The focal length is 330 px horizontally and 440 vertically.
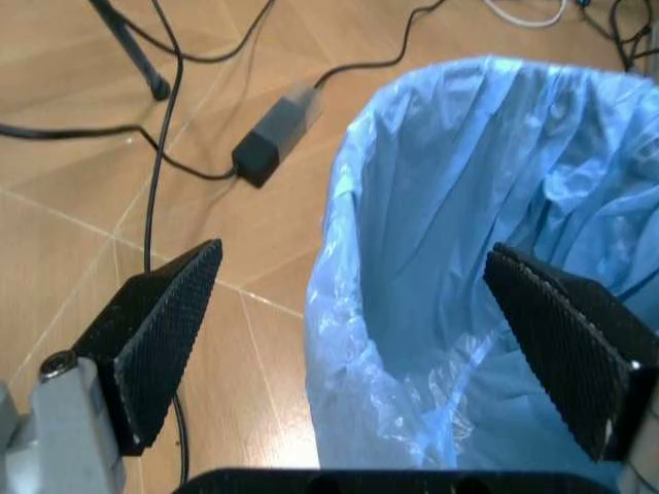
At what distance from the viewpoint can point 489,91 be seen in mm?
231

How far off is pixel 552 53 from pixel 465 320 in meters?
0.574

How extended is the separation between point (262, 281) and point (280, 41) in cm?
42.6

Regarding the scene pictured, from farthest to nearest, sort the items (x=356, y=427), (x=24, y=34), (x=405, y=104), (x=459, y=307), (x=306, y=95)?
(x=24, y=34), (x=306, y=95), (x=459, y=307), (x=405, y=104), (x=356, y=427)

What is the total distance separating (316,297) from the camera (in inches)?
5.81

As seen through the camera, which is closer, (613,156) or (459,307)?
(613,156)

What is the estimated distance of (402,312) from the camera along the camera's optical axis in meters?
0.341

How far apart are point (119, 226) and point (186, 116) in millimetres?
188

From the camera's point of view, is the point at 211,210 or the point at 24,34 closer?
the point at 211,210

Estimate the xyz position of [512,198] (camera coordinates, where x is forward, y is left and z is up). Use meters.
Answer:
(0.269, -0.148, 0.030)

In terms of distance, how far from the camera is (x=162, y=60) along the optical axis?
638mm

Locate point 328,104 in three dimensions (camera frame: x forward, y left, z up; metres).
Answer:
(0.592, 0.000, 0.191)

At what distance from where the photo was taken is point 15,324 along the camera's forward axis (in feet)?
1.298

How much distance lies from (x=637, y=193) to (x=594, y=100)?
2.07 inches

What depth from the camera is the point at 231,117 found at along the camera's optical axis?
0.572 metres

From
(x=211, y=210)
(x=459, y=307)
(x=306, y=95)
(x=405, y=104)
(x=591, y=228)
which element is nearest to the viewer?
(x=405, y=104)

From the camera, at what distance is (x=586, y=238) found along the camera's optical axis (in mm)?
244

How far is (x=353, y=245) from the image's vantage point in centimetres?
16.0

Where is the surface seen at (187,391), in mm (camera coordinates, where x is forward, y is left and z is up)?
(369, 157, -120)

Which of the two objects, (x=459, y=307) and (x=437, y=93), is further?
(x=459, y=307)

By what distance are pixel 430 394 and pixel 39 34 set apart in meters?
0.885

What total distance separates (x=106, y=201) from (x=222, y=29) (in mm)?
375

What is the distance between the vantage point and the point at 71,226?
46.1 cm
